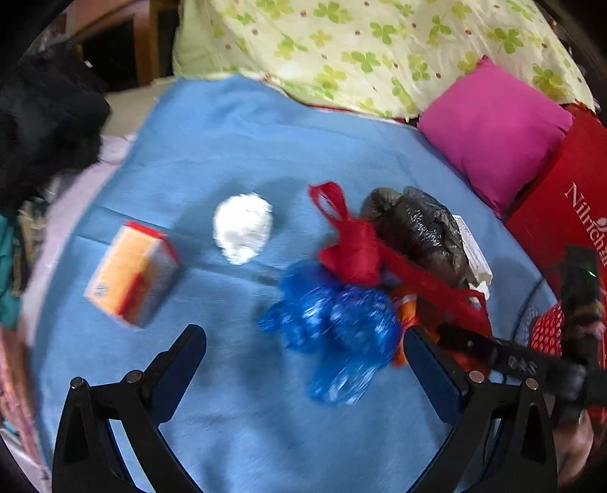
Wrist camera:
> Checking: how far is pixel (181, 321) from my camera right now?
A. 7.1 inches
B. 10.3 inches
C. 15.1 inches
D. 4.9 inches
A
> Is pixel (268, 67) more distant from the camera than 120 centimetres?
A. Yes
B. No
B
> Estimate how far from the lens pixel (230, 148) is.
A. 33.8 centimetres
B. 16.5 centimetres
A
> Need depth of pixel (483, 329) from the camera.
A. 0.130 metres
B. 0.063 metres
A
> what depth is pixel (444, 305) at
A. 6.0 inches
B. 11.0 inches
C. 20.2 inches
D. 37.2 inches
A
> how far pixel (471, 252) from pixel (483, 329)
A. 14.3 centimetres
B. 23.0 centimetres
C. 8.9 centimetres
A
